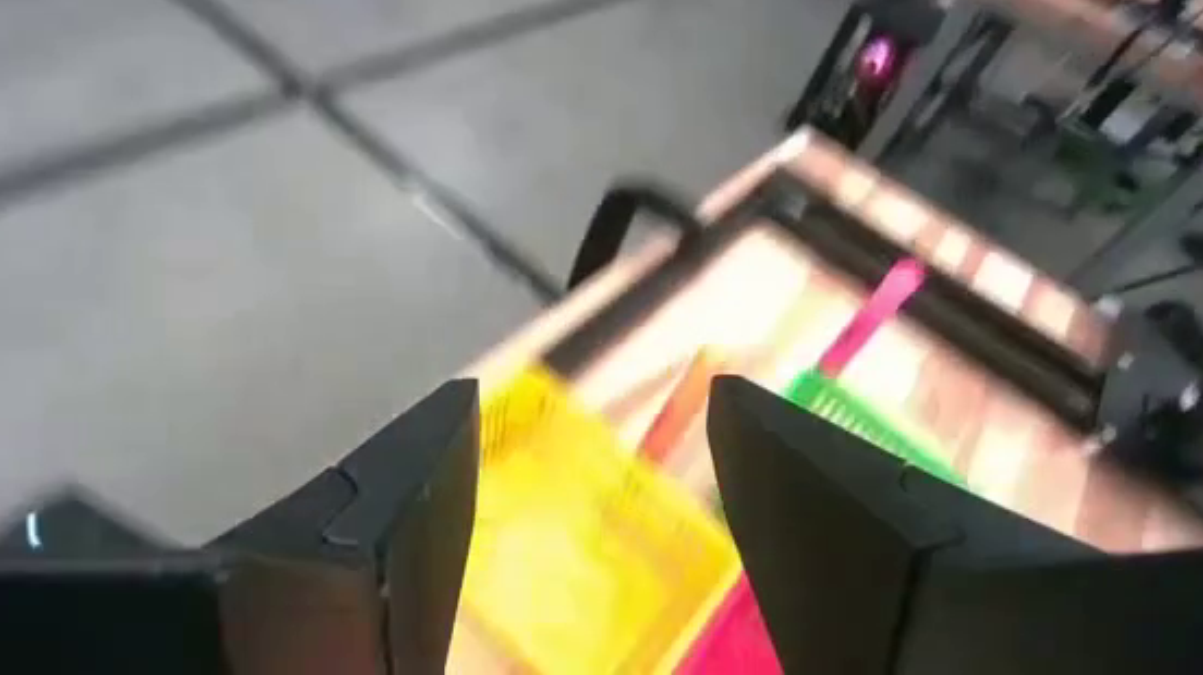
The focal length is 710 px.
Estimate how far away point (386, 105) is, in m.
2.113
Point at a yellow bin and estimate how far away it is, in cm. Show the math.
Location: (602, 573)
Edges: (492, 636), (643, 462)
Size in pixels = sqrt((643 - 492)^2 + (636 - 462)^2) = 230 px
Physical size: about 11.4 cm
Depth = focal length * physical size / size in pixels = 710 * 11.4 / 230 = 35.2 cm
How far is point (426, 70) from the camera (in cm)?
229.2
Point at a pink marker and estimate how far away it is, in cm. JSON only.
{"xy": [903, 281], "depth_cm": 44.1}
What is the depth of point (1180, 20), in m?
1.364
